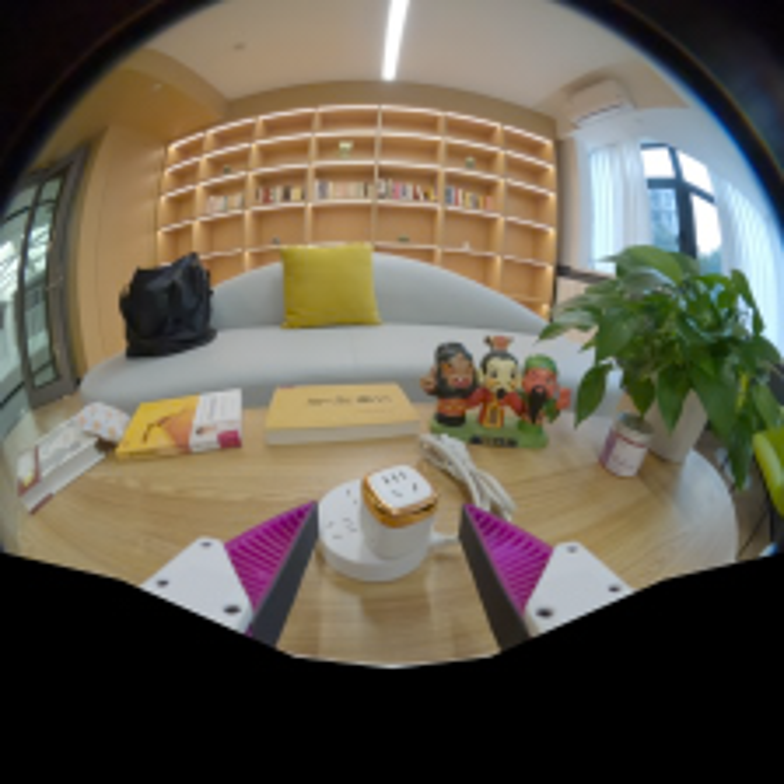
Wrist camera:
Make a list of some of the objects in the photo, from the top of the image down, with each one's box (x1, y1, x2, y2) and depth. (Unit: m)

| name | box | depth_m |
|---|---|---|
| wooden bookshelf | [158, 105, 556, 315] | 2.351 |
| yellow pillow | [280, 245, 382, 329] | 1.152 |
| black bag | [119, 252, 217, 357] | 0.763 |
| light gray sofa | [80, 252, 592, 413] | 1.311 |
| colorful figurine | [469, 336, 522, 430] | 0.377 |
| colorful figurine | [420, 343, 480, 427] | 0.384 |
| colorful figurine | [511, 354, 570, 448] | 0.375 |
| yellow book | [266, 385, 420, 444] | 0.401 |
| yellow book | [116, 388, 242, 458] | 0.370 |
| white jar | [598, 413, 654, 476] | 0.301 |
| white cable | [420, 434, 514, 522] | 0.322 |
| white round power strip | [318, 480, 427, 581] | 0.231 |

